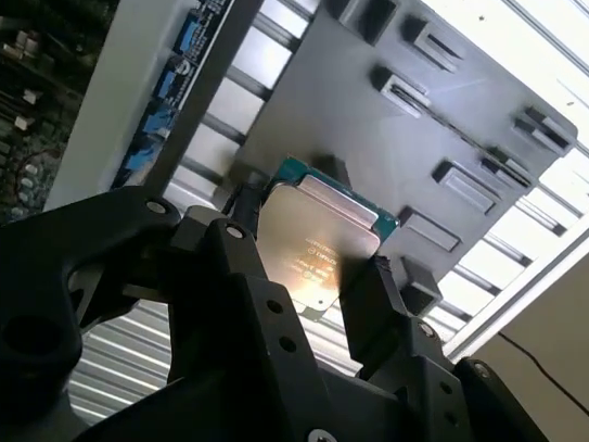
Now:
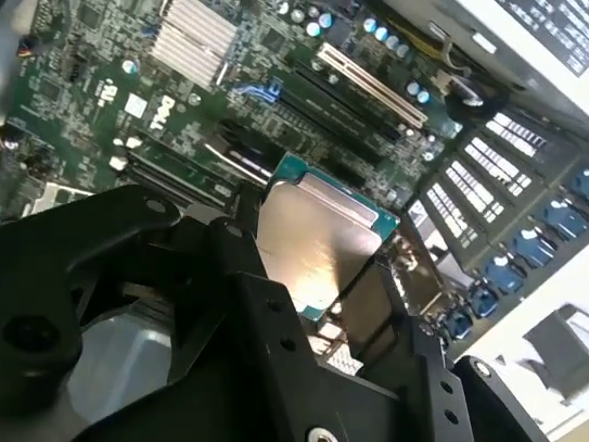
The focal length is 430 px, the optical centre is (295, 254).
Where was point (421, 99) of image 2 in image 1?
out of view
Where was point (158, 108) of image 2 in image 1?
out of view
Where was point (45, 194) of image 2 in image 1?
out of view
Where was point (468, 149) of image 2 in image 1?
out of view
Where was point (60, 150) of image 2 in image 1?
out of view
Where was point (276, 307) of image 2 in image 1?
on the gripper
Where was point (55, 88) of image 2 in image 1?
out of view
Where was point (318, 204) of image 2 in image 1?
moved
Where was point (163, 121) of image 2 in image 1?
out of view
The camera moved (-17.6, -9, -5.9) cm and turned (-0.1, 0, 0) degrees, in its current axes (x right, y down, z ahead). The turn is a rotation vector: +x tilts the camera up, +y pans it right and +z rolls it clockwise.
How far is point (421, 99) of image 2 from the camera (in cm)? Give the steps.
In image 1: out of view, so can't triangulate
Depth by eye ≈ 29.2 cm
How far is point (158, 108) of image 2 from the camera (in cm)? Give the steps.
In image 1: out of view, so can't triangulate
Depth by eye ≈ 30.2 cm
